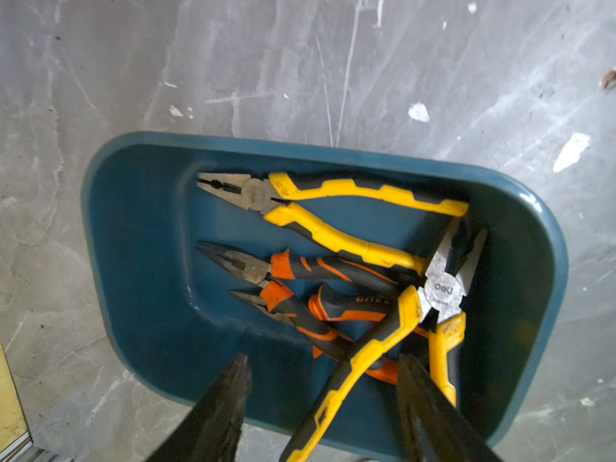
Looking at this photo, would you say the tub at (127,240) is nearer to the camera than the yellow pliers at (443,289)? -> No.
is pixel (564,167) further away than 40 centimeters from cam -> No.
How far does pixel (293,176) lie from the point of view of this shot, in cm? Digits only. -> 16.5
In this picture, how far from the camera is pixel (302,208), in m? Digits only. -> 0.173
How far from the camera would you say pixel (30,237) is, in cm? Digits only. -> 26.3
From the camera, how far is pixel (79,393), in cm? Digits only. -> 32.6
